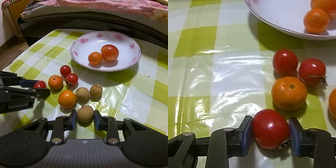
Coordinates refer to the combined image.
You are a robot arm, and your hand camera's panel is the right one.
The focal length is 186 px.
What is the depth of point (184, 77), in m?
0.198
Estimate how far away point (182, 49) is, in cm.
22.3
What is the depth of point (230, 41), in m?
0.233
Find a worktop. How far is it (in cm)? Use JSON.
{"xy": [173, 59], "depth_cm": 21.2}
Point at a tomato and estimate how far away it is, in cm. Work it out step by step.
Pixel: (271, 128)
Edges: (256, 114), (282, 143)
Apparent span = sqrt((282 - 256)**2 + (143 - 114)**2) = 39 px
Physical span ~ 3.0 cm
Depth = focal length * physical span / apparent span = 186 * 3.0 / 39 = 14.3 cm
